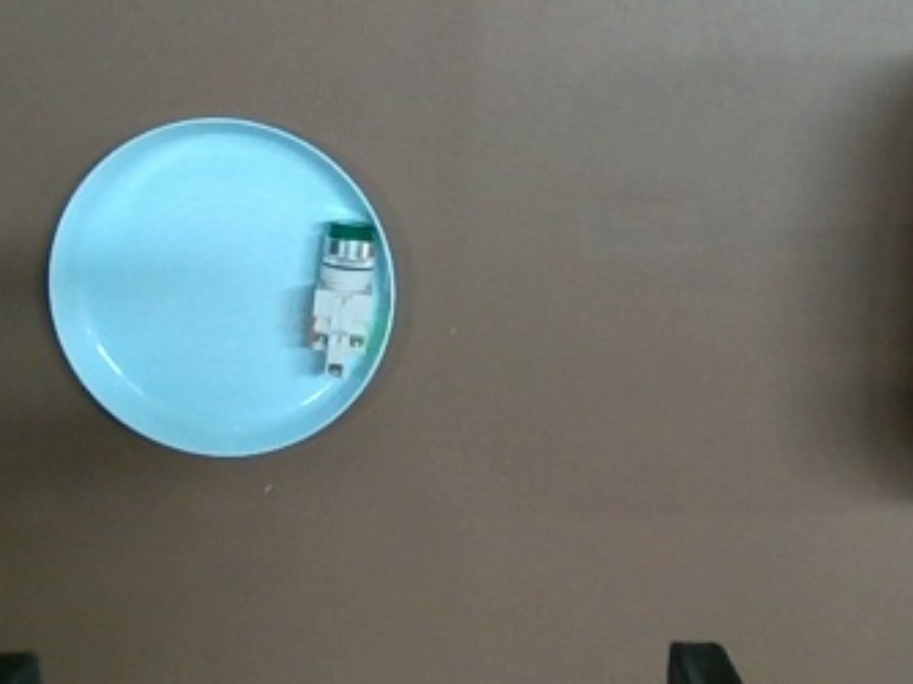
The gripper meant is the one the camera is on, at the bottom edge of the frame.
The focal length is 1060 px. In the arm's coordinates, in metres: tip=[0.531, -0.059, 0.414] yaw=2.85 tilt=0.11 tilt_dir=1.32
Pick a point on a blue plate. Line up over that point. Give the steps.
Blue plate: at (189, 233)
Spot straight below the gripper: (403, 231)
Gap right in the picture ≈ -0.117 m
Gap up in the picture ≈ 0.003 m
Picture right, in the arm's axes = (cos(yaw), sin(yaw)) = (cos(2.85), sin(2.85)) = (-0.958, 0.287)
Picture up, in the arm's axes = (-sin(yaw), cos(yaw)) = (-0.287, -0.958)
Move = gap right · picture right + gap up · picture up = -0.117 · (-0.958, 0.287) + 0.003 · (-0.287, -0.958) = (0.111, -0.036) m
Goal = tip + move = (0.531, -0.059) + (0.111, -0.036) = (0.642, -0.095) m
Length of the move = √(0.111² + (-0.036)²) = 0.117 m
Lined up to begin with (within 0.02 m)? 0.117 ≥ 0.02, so no
